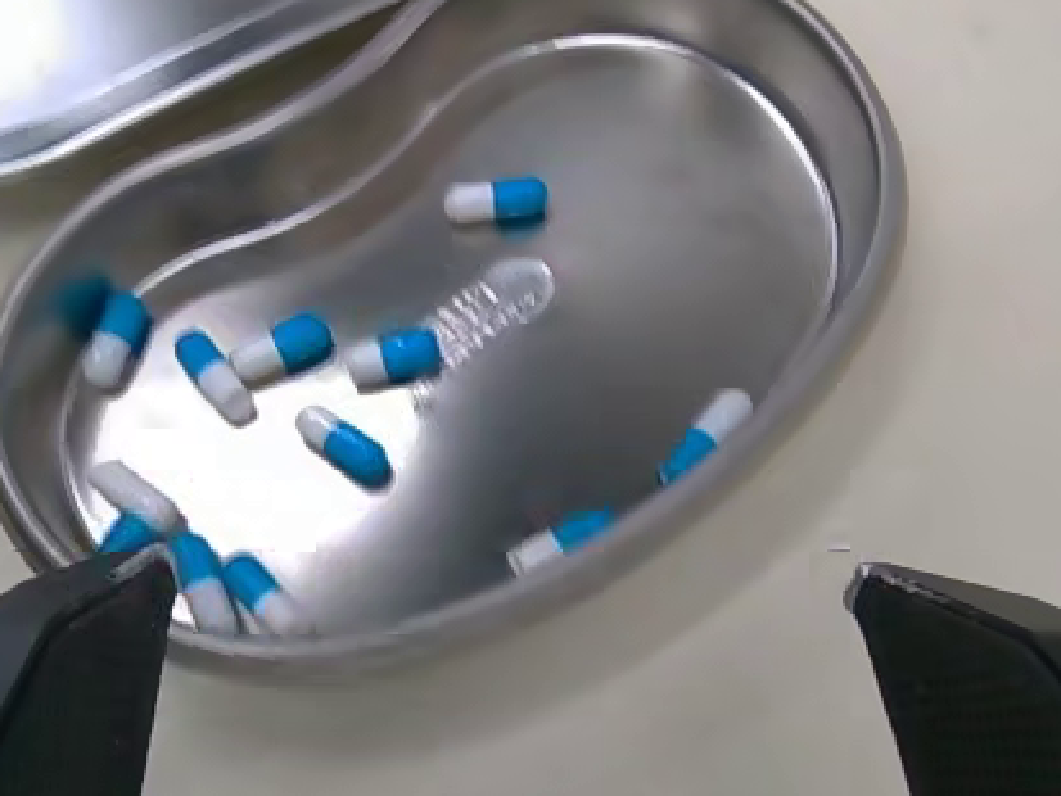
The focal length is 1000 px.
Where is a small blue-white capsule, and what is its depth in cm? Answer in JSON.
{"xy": [116, 342], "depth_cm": 19.8}
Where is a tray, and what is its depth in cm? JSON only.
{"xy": [710, 139], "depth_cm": 21.2}
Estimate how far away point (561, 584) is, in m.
0.156
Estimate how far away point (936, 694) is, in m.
0.088
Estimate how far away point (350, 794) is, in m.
0.171
